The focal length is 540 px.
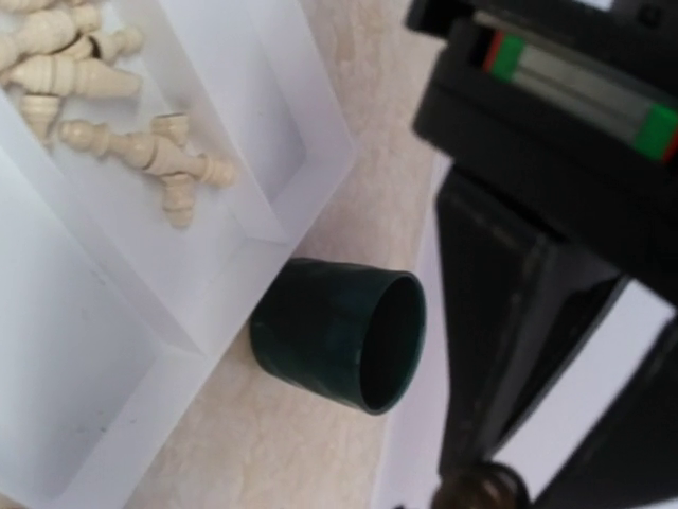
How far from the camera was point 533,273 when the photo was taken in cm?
7.0

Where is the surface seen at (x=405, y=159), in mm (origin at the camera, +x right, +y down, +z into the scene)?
(65, -86, 484)

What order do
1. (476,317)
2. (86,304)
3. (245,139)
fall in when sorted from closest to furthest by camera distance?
1. (476,317)
2. (86,304)
3. (245,139)

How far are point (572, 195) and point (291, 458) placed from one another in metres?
0.381

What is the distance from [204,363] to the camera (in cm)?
26.3

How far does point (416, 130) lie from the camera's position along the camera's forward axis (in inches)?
3.19

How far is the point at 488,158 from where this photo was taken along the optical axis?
0.234 feet

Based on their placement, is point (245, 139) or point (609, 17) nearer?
point (609, 17)

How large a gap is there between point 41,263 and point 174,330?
0.234ft

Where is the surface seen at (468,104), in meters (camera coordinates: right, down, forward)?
(0.019, -0.021, 0.072)

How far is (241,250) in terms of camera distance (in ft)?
1.033

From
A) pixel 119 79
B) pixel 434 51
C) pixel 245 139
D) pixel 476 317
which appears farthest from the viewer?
pixel 434 51

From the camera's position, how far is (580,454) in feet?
0.245

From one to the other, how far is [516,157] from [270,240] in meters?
0.253

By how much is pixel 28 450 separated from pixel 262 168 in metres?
0.200

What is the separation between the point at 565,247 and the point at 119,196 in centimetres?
22.0

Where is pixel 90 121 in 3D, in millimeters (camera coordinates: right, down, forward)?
(-107, -58, 221)

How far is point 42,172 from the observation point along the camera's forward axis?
190 mm

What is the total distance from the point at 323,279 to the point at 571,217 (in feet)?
0.858

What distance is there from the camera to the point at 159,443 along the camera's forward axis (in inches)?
9.34

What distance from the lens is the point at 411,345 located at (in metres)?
0.358

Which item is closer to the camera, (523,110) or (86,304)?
(523,110)

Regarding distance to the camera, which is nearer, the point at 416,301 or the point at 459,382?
the point at 459,382
